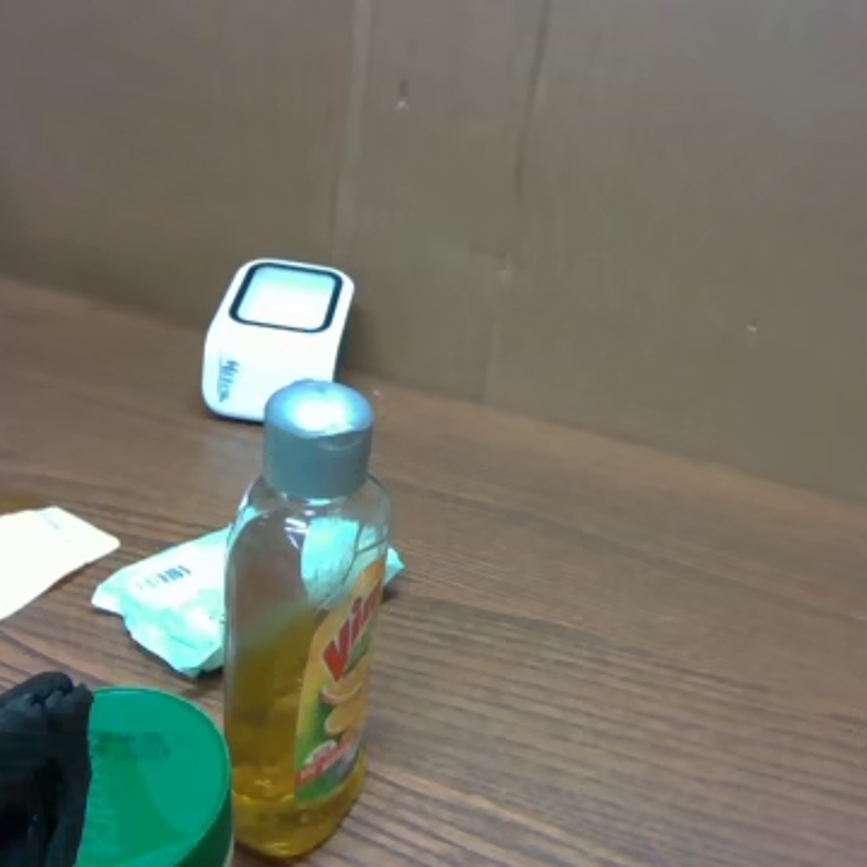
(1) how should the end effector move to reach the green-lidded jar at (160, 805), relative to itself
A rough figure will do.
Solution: Left 8 cm, down 9 cm, forward 6 cm.
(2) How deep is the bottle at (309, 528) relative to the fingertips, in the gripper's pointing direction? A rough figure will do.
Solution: About 12 cm.
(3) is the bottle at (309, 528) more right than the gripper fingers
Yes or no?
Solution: No.
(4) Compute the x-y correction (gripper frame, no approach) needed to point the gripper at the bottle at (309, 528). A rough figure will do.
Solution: Left 5 cm, down 5 cm.
